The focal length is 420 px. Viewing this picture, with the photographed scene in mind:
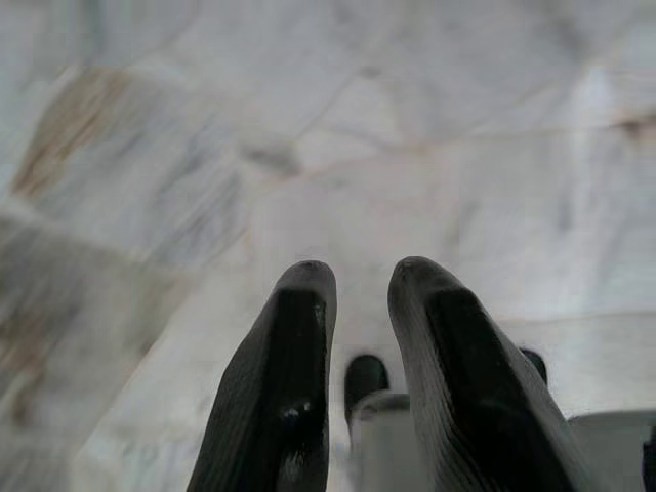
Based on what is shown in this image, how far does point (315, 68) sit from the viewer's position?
0.83 meters

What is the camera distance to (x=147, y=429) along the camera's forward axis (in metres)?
0.67

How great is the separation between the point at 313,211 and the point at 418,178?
0.20 meters

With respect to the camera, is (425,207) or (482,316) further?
(425,207)

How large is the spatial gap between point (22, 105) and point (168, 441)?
0.72m

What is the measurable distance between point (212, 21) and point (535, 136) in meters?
0.69

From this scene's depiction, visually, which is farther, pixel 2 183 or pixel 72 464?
pixel 2 183

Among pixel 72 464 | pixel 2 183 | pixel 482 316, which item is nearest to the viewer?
pixel 482 316

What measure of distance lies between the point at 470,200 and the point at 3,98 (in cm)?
94.0

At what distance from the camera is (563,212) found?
73.0 centimetres

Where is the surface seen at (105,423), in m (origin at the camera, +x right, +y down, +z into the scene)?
(-0.371, 0.291, 0.681)

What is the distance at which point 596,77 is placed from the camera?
81.0cm

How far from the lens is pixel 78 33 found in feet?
2.82

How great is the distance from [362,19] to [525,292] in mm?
618

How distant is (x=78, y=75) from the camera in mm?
840

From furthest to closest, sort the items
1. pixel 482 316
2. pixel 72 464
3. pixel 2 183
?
pixel 2 183 → pixel 72 464 → pixel 482 316

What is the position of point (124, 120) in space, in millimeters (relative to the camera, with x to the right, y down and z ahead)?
(-407, -250, 819)

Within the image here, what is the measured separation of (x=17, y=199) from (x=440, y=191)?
0.81 meters

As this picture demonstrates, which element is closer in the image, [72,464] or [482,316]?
[482,316]

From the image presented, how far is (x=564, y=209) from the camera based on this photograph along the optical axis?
73.3 cm

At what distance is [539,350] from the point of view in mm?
662

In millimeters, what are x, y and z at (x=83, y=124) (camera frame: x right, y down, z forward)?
(-490, -242, 820)

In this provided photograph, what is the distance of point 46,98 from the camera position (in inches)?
32.77
